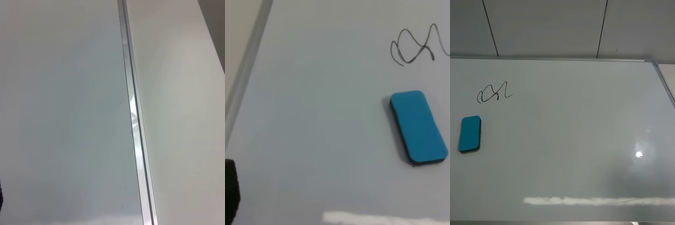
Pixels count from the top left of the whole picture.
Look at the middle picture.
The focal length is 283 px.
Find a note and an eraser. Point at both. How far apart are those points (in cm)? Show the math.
Note: pixel (421, 45), depth ≈ 42.4 cm
Eraser: pixel (417, 127), depth ≈ 34.3 cm
Offset in the image plane ≈ 12.1 cm
Depth offset = 42.4 - 34.3 = 8.1 cm
Distance = sqrt(offset in the image plane^2 + depth offset^2) = sqrt(12.1^2 + 8.1^2) = 14.6 cm
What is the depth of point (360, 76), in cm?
39.5
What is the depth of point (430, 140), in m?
0.33
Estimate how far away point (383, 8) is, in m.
0.47
